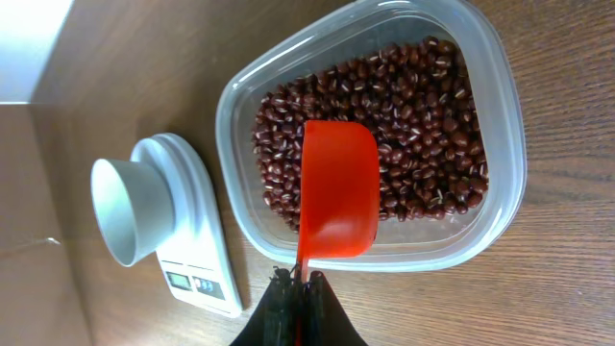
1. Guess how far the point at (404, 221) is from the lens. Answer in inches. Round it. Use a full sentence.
From the look of it, the point at (404, 221) is 7 inches from the camera.
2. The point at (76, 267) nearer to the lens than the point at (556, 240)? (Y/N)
N
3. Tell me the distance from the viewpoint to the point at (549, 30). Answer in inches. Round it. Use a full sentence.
The range from the camera to the point at (549, 30) is 6 inches.
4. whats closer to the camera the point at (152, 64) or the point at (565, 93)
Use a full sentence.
In the depth comparison of the point at (152, 64) and the point at (565, 93), the closer one is the point at (565, 93).
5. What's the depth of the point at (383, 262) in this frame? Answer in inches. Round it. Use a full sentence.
From where the picture was taken, the point at (383, 262) is about 6 inches away.
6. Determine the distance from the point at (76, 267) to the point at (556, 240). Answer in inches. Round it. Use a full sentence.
distance from the point at (76, 267) to the point at (556, 240) is roughly 44 inches
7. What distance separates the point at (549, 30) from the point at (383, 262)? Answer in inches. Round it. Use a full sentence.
The Euclidean distance from the point at (549, 30) to the point at (383, 262) measures 5 inches.
